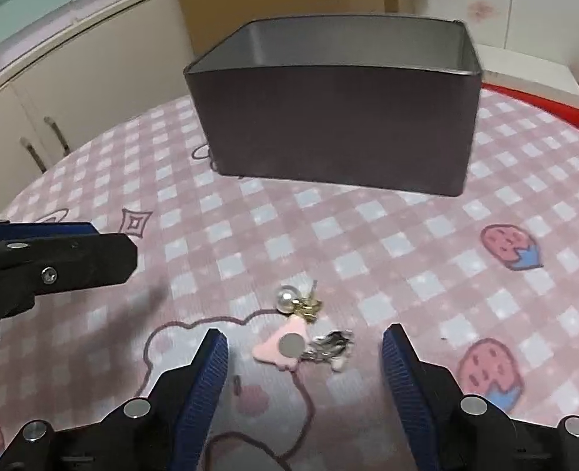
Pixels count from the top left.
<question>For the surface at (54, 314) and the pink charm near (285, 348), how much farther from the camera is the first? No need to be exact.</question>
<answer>That's about 30 mm.</answer>
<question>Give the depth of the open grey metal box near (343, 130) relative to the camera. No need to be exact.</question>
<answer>The depth is 165 mm.</answer>
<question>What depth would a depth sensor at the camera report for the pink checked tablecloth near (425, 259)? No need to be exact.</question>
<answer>It's roughly 150 mm from the lens.</answer>
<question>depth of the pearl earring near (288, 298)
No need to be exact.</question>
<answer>148 mm, roughly.</answer>
